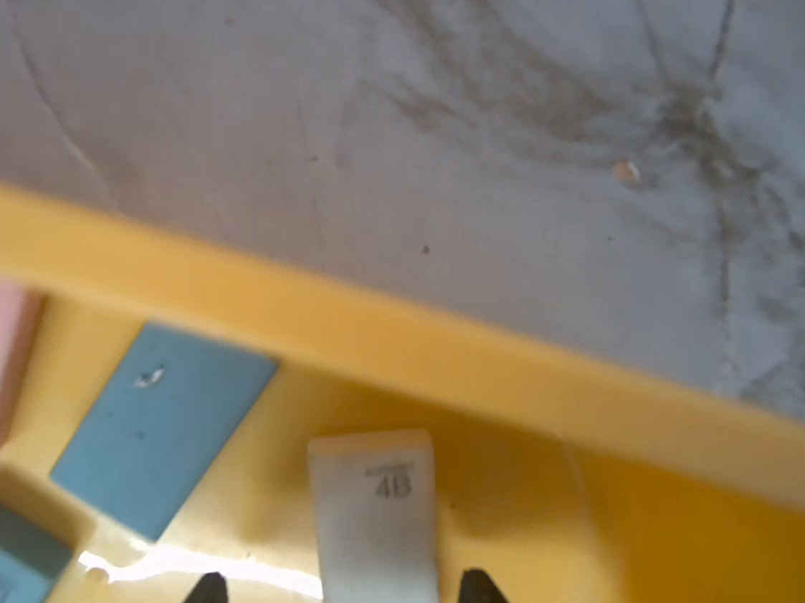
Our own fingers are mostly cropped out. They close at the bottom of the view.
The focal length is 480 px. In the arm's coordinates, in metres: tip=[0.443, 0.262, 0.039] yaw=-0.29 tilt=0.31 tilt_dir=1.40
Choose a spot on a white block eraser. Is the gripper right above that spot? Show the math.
White block eraser: at (375, 536)
Spot straight below the gripper: (349, 590)
Gap right in the picture ≈ 0.006 m
Gap up in the picture ≈ 0.011 m
Picture right, in the arm's axes = (cos(yaw), sin(yaw)) = (cos(-0.29), sin(-0.29)) = (0.958, -0.286)
Picture up, in the arm's axes = (-sin(yaw), cos(yaw)) = (0.286, 0.958)
Move = gap right · picture right + gap up · picture up = 0.006 · (0.958, -0.286) + 0.011 · (0.286, 0.958) = (0.009, 0.009) m
Goal = tip + move = (0.443, 0.262) + (0.009, 0.009) = (0.452, 0.271) m
Distance to move = √(0.009² + 0.009²) = 0.013 m
Lined up (within 0.02 m)? 0.013 < 0.02, so yes
